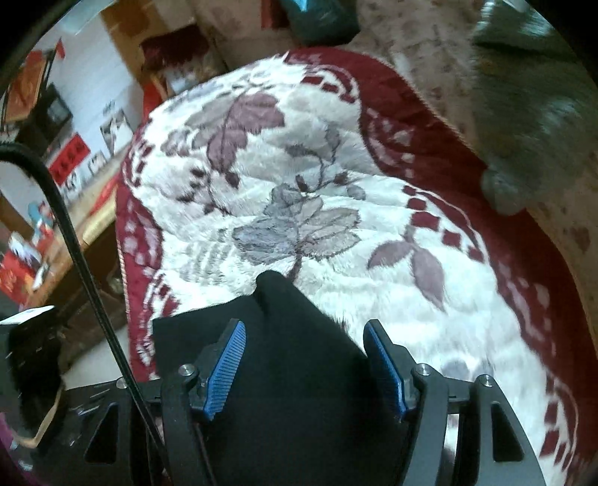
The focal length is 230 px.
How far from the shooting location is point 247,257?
21.3 cm

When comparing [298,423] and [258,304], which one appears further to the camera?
[258,304]

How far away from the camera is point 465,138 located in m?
0.21

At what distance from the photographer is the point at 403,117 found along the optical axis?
0.25 m

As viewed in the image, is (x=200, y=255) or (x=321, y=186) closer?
(x=200, y=255)

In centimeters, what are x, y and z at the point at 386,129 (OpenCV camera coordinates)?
(11.3, -17.9, 25.1)

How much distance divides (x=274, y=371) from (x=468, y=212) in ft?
0.80

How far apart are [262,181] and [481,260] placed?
0.25 metres

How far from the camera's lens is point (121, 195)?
0.26 m

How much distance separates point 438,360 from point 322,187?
21.8cm

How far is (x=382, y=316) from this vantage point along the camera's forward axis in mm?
154

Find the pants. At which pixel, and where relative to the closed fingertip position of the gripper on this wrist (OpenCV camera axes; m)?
(299, 374), offset (-0.002, 0.025, -0.011)

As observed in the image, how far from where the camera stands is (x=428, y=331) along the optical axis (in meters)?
0.14

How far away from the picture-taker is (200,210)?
0.26 metres

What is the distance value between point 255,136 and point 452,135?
260 millimetres

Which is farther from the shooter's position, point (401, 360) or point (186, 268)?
point (186, 268)

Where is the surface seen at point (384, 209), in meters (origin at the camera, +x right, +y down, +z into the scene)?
(0.087, -0.058, 0.222)

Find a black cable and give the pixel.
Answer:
(74, 243)

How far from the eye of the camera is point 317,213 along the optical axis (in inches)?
9.32
